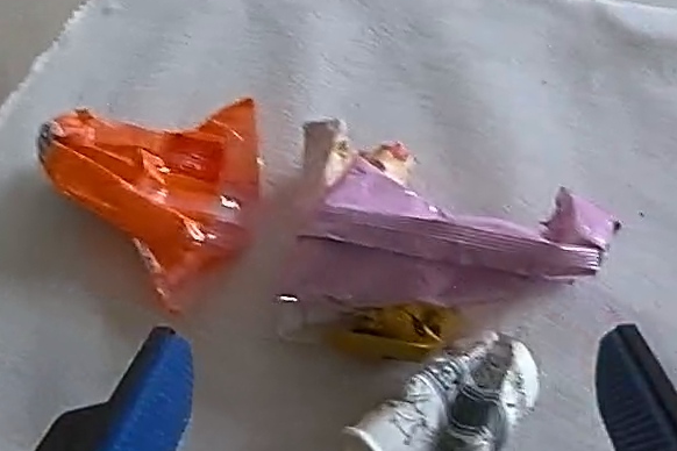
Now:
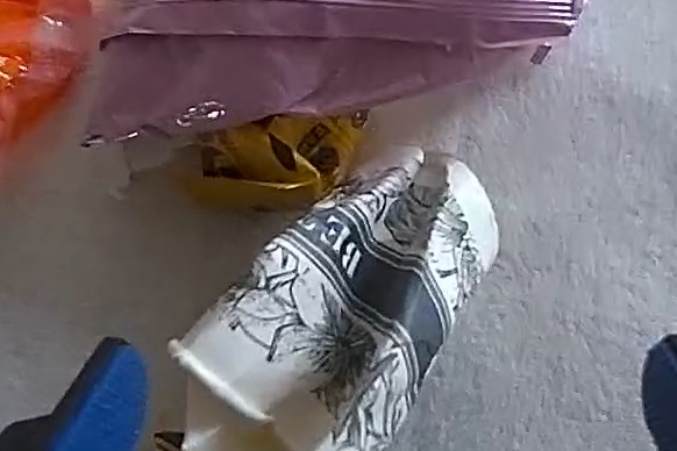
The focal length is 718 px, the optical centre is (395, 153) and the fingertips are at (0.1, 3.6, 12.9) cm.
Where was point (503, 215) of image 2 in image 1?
[541, 378]
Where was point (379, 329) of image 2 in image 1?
[467, 434]
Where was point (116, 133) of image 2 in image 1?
[306, 298]
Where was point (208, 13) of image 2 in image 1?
[384, 236]
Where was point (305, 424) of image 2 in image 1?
out of view
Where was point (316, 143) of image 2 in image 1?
[430, 320]
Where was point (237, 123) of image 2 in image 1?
[391, 305]
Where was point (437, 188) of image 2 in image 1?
[505, 356]
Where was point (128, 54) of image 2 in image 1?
[321, 249]
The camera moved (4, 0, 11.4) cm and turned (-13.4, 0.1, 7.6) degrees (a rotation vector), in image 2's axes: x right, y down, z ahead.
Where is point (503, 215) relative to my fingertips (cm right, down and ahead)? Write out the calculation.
Same point in image 1: (541, 378)
Lens distortion: too large to triangulate
Estimated depth ≈ 19.6 cm
Right of the camera = (x − centre x) × depth / focal length = (503 − 395) × 19.6 / 718 = 2.9 cm
Down from the camera = (y − centre y) × depth / focal length = (215 − 153) × 19.6 / 718 = 1.7 cm
Offset = (right, down, depth) − fingertips = (2.9, 1.7, 19.6) − (0.1, 3.6, 12.9) = (2.8, -1.9, 6.7) cm
Between the fingers? no
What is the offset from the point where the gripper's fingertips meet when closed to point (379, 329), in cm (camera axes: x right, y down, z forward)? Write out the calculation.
Same point in image 1: (467, 434)
Lens distortion: too large to triangulate
Estimated depth ≈ 14.1 cm
Right of the camera = (x − centre x) × depth / focal length = (379 − 395) × 14.1 / 718 = -0.3 cm
Down from the camera = (y − centre y) × depth / focal length = (329 − 153) × 14.1 / 718 = 3.5 cm
Offset = (right, down, depth) − fingertips = (-0.3, 3.5, 14.1) − (0.1, 3.6, 12.9) = (-0.4, -0.1, 1.2) cm
Between the fingers? maybe
